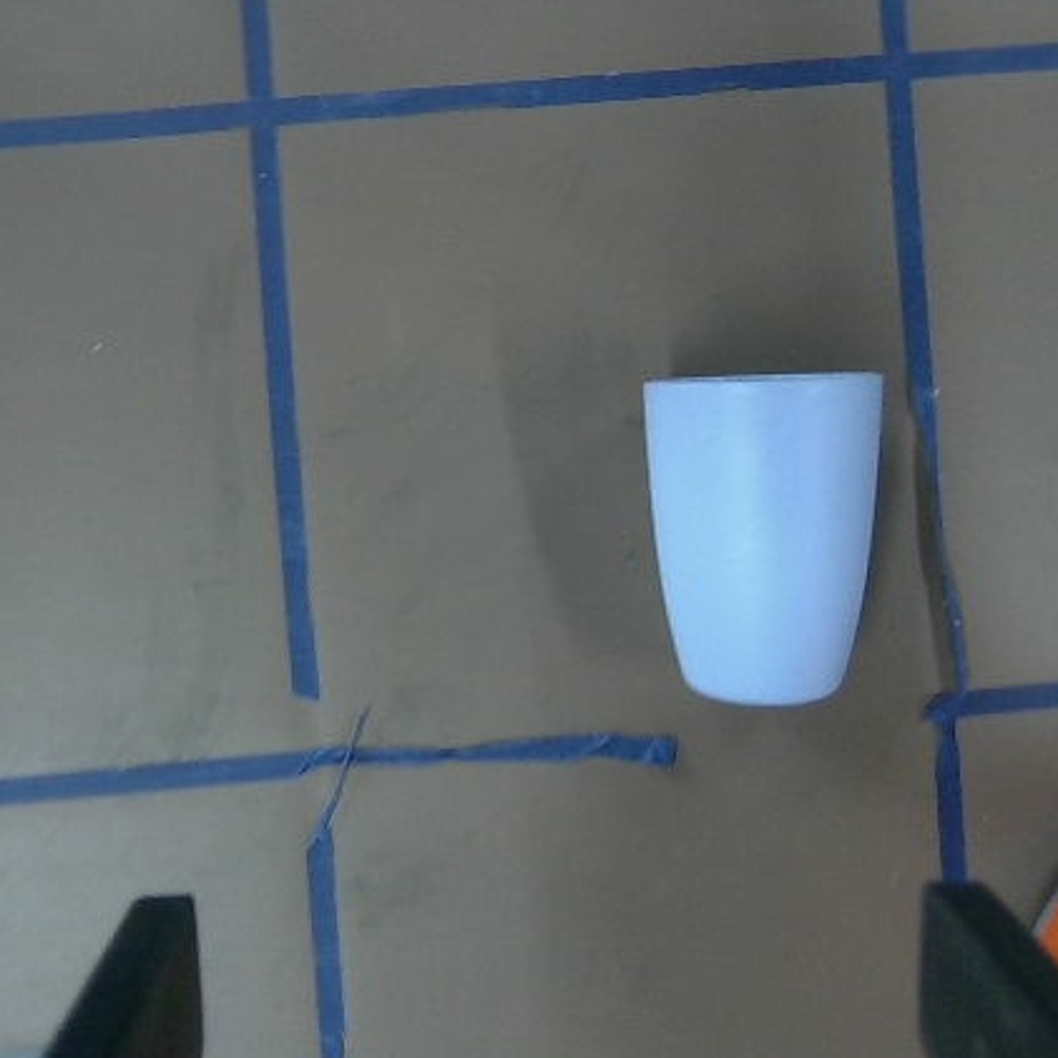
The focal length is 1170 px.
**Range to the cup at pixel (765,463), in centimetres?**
It's about 36.5 cm away.

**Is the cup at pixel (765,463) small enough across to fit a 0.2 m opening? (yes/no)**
yes

